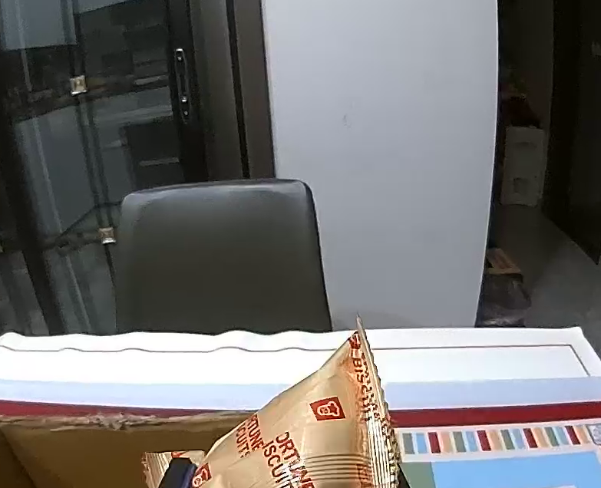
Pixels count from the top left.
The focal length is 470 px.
Comparing point (15, 151) and point (567, 39), the more distant object is point (567, 39).
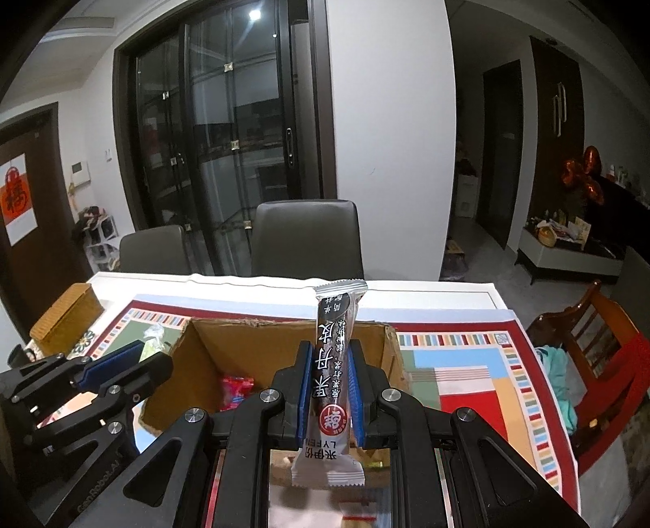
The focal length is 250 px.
Comparing point (237, 150) and point (343, 251), the more distant object is point (237, 150).
